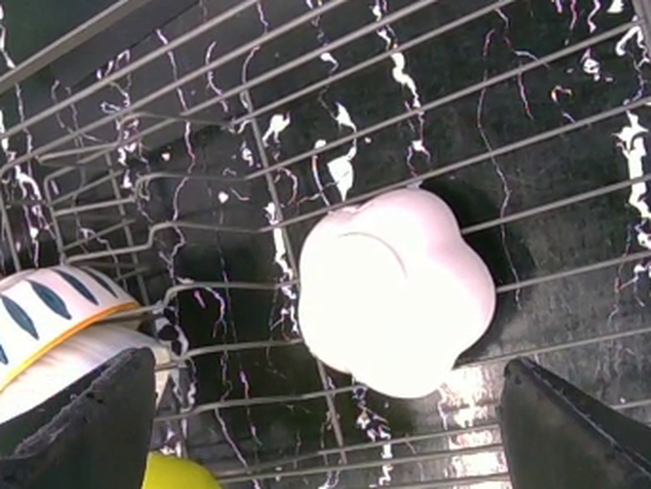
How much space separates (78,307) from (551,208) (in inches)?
9.01

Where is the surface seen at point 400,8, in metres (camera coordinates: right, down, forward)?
(0.037, -0.117, 0.373)

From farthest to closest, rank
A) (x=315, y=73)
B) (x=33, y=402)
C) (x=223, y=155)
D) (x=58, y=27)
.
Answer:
(x=58, y=27)
(x=223, y=155)
(x=315, y=73)
(x=33, y=402)

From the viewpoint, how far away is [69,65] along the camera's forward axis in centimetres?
49.0

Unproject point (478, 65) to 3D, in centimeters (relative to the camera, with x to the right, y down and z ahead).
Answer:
(7.2, -8.4, 35.6)

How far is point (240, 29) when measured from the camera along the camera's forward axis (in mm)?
421

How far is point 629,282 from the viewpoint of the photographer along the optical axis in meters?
0.329

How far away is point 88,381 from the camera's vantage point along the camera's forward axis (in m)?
0.125

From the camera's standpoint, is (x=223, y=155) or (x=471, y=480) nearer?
(x=471, y=480)

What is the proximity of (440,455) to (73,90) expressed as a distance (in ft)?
1.070

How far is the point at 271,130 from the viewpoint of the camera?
41.7 cm

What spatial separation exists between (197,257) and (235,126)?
83 millimetres

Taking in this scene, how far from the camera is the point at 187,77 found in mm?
413

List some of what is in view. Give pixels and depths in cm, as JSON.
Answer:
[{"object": "white bowl", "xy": [394, 288], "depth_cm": 31.5}]

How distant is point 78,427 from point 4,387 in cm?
26.4

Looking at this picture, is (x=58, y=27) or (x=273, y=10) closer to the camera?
(x=273, y=10)

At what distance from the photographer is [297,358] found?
42.1 cm

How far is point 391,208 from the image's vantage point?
0.333 m
